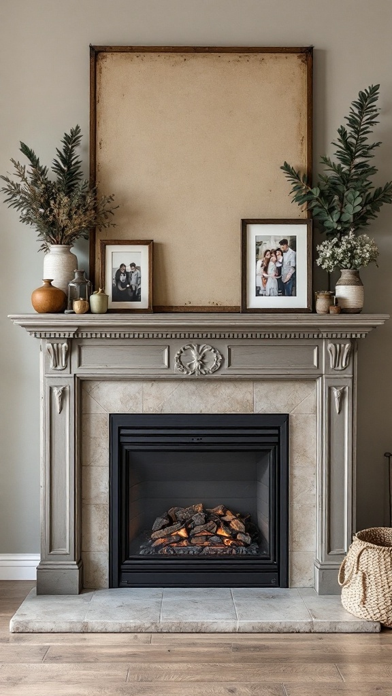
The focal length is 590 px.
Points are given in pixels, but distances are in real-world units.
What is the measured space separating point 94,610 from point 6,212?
6.56 ft

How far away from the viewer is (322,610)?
2.68m

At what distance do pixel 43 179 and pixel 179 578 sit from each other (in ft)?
6.82

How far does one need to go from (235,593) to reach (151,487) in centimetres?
65

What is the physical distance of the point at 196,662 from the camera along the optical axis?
7.59 ft

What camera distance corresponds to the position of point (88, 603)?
8.93ft

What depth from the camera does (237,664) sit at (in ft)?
7.56

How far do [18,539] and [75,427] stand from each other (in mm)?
779

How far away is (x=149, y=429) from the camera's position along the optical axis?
290 centimetres

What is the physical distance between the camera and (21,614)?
2.61 metres

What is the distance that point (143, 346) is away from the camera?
281 cm

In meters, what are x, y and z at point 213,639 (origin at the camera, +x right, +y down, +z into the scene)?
(0.07, 1.24, 2.50)

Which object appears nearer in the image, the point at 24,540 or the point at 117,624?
the point at 117,624

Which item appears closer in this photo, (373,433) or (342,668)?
(342,668)

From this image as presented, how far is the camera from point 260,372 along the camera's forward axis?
9.27 ft

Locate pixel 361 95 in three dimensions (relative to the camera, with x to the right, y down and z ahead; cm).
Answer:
(79, -121, 282)

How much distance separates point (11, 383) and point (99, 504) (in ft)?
2.61

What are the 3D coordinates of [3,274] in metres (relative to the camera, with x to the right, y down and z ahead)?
(-1.00, -0.39, 3.07)

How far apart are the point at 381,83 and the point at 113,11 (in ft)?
4.61

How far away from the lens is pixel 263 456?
2.99m
